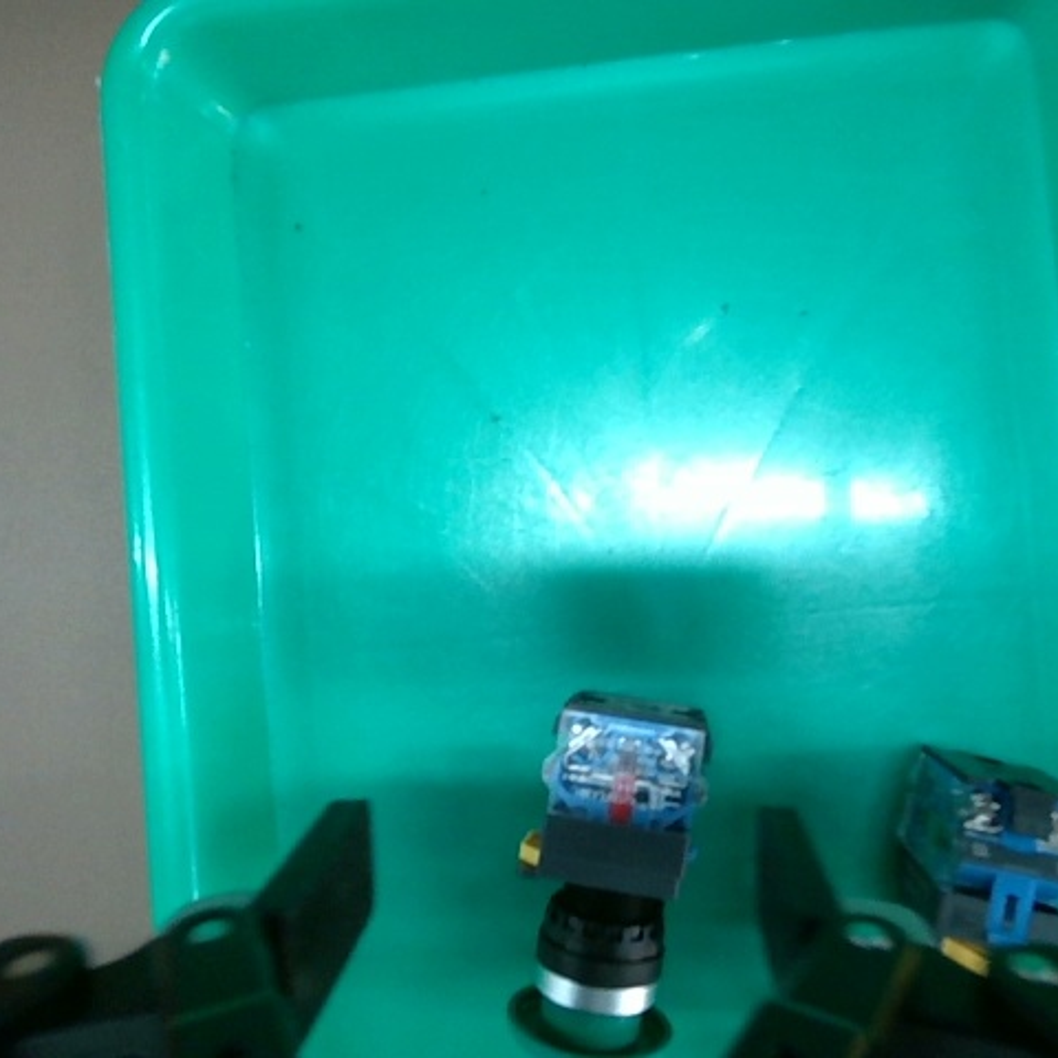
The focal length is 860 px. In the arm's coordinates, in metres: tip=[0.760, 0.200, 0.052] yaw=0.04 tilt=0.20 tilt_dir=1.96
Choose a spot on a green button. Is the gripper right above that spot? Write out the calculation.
Green button: at (618, 884)
Where the gripper would land: (586, 809)
Error right in the picture ~ 0.007 m
Error up in the picture ~ -0.016 m
Picture right, in the arm's axes = (cos(yaw), sin(yaw)) = (cos(0.04), sin(0.04)) = (0.999, 0.040)
Picture up, in the arm's axes = (-sin(yaw), cos(yaw)) = (-0.040, 0.999)
Move = error right * picture right + error up * picture up = 0.007 * (0.999, 0.040) + (-0.016) * (-0.040, 0.999) = (0.008, -0.016) m
New position = tip + move = (0.760, 0.200) + (0.008, -0.016) = (0.768, 0.184) m
Length of the move = sqrt(0.008**2 + (-0.016)**2) = 0.018 m
Lined up (within 0.02 m)? 0.018 < 0.02, so yes
